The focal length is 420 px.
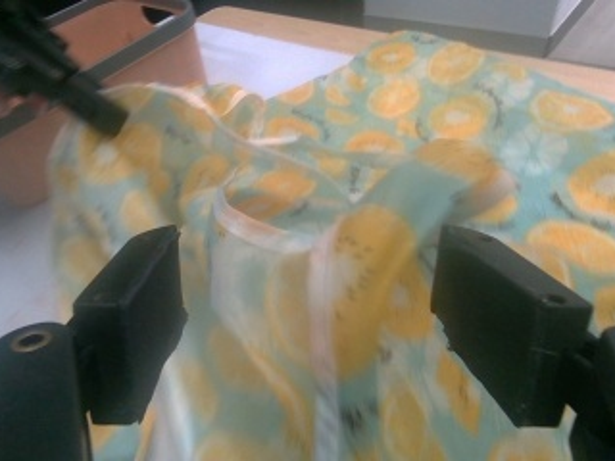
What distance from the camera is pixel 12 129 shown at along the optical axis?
0.314 meters

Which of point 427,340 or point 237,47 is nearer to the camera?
point 427,340

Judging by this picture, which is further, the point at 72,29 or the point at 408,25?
the point at 408,25

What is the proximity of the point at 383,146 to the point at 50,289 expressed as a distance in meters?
0.280

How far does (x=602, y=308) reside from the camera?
0.229 m

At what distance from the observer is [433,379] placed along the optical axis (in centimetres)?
20.3

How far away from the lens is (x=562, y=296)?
72mm

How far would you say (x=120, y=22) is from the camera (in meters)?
0.555

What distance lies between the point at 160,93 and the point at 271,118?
0.141m

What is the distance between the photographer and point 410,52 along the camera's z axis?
1.325ft

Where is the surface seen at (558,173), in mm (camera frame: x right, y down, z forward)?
(166, -38, 292)

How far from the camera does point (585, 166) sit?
0.947 feet

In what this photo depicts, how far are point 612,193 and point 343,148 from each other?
18.0 centimetres

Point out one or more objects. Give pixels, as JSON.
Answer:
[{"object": "cloth", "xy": [316, 279]}]

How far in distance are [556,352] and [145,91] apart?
0.256 meters

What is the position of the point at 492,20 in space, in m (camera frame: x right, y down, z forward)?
(0.708, -0.810, 1.664)

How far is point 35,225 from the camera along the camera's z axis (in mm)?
346

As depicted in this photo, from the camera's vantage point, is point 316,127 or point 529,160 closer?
point 529,160
